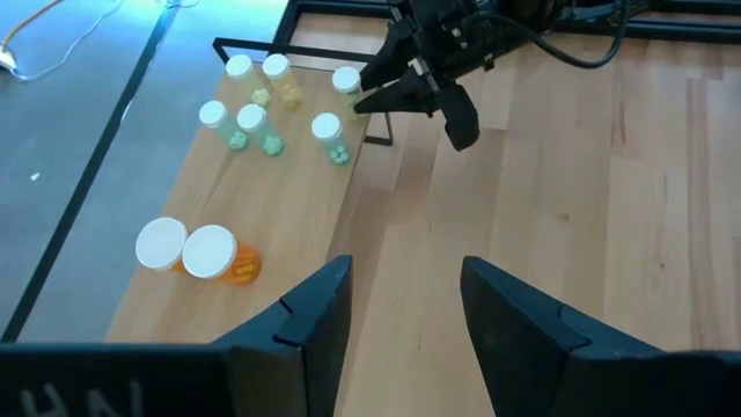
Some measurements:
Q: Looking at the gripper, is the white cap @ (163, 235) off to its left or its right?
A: left
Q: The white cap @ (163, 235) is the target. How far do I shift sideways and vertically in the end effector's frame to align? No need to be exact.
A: left by 19 centimetres and down by 7 centimetres
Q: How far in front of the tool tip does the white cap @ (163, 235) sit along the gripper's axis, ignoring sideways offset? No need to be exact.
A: about 20 centimetres
